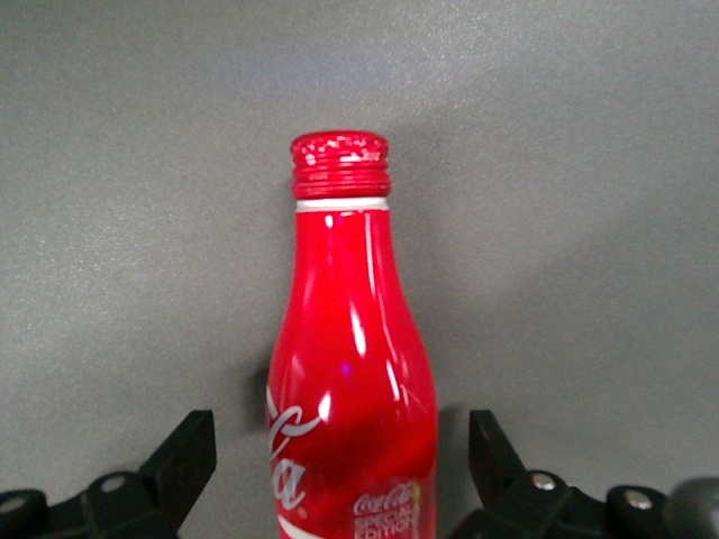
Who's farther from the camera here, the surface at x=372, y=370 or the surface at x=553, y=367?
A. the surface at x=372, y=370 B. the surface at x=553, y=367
B. the surface at x=553, y=367
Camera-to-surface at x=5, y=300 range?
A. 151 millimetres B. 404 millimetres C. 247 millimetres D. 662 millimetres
A. 151 millimetres
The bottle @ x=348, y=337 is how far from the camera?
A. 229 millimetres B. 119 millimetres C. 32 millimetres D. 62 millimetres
B. 119 millimetres
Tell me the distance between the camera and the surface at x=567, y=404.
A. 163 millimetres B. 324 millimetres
A. 163 millimetres
